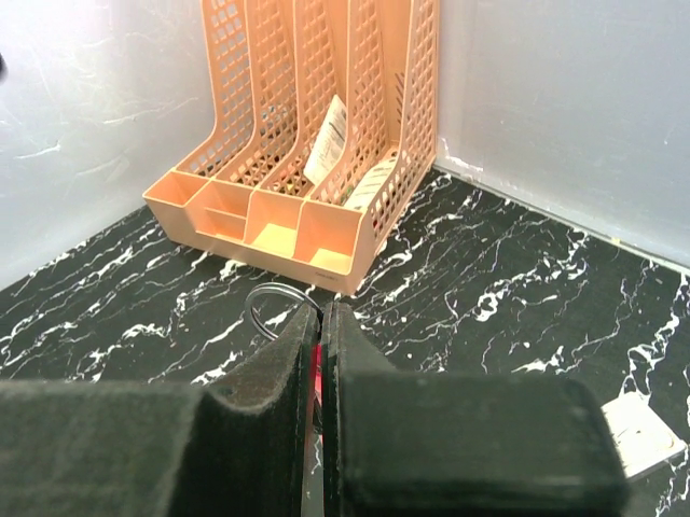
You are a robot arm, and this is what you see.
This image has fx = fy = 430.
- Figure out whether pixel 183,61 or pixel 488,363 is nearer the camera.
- pixel 488,363
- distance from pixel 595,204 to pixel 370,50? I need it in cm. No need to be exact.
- about 36 cm
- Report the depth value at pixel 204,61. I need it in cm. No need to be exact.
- about 72 cm
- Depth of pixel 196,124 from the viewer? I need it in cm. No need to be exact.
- about 77 cm
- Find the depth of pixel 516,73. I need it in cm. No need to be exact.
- about 53 cm
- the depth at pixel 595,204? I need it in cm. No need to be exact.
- about 55 cm
